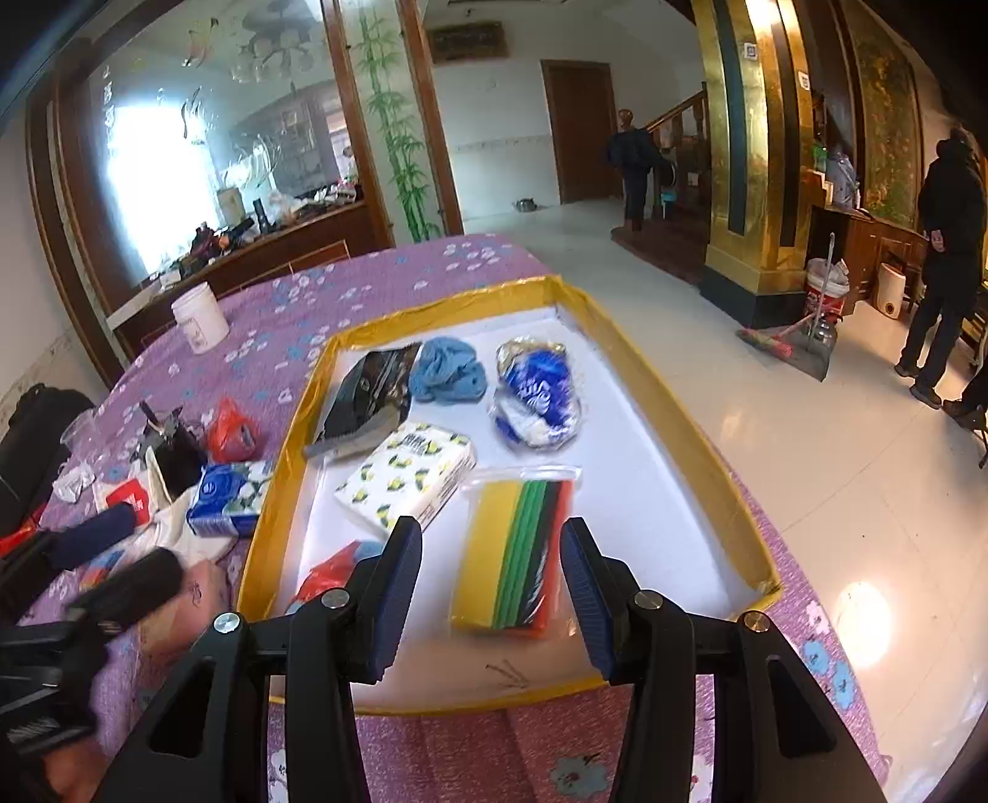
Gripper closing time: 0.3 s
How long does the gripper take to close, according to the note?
The note gives a gripper closing time of 0.3 s.

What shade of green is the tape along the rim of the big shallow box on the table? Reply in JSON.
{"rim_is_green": false, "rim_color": "yellow"}

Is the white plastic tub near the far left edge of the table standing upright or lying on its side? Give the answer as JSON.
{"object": "white plastic tub", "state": "upright"}

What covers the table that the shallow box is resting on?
The table is covered with a purple cloth with a floral pattern.

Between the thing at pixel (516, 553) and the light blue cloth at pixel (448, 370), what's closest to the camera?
the thing at pixel (516, 553)

